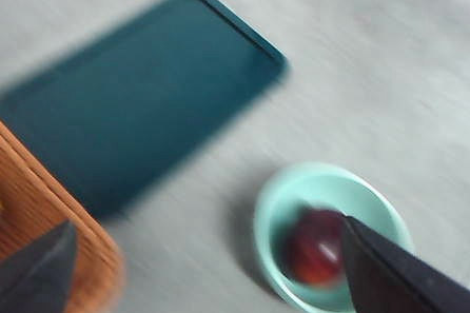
The bowl seen at [278, 212] is positioned to the gripper's right.
The bowl seen at [278, 212] lies ahead of the gripper tips, along the gripper axis, by 9.7 inches.
